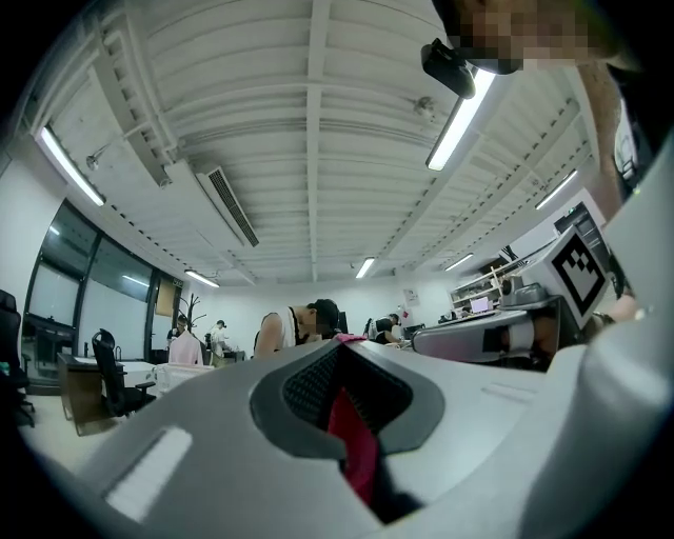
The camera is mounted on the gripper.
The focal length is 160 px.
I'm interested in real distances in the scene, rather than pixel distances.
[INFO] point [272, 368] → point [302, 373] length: 0.6 in
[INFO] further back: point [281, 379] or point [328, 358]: point [328, 358]
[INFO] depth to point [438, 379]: 2.0 in
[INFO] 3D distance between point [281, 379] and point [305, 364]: 0.6 in
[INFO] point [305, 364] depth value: 2.8 in
